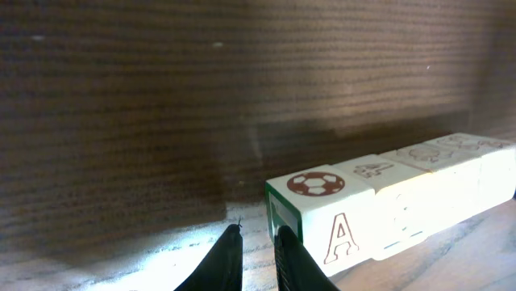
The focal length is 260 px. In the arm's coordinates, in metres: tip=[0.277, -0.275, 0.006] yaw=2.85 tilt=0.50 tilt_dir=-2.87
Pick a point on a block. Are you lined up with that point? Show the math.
Block: pixel (319, 199)
Spot straight below the gripper: (242, 221)
Error right in the image ≈ 0.018 m
Error up in the image ≈ 0.017 m
Image right, in the arm's axes = (cos(yaw), sin(yaw)) = (cos(2.85), sin(2.85)) = (-0.958, 0.287)
Image up, in the arm's axes = (-sin(yaw), cos(yaw)) = (-0.287, -0.958)
Move = error right · image right + error up · image up = 0.018 · (-0.958, 0.287) + 0.017 · (-0.287, -0.958) = (-0.022, -0.011) m
Goal = tip + move = (0.277, -0.275) + (-0.022, -0.011) = (0.255, -0.286) m
Length of the move = √((-0.022)² + (-0.011)²) = 0.025 m
Lined up (within 0.02 m)? 0.025 ≥ 0.02, so no
